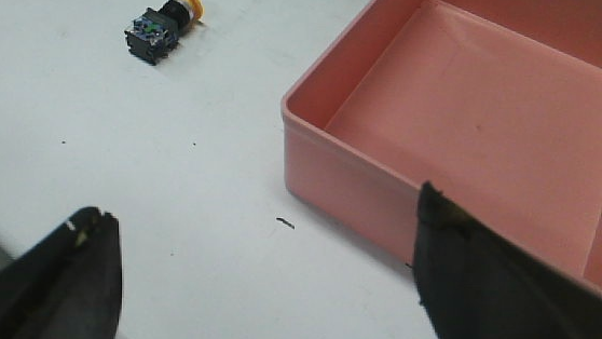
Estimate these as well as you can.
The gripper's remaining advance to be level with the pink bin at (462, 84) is 38.1 centimetres.
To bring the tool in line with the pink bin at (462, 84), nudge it right.
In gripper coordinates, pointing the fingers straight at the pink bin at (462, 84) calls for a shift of 19.2 centimetres right and 9.6 centimetres down.
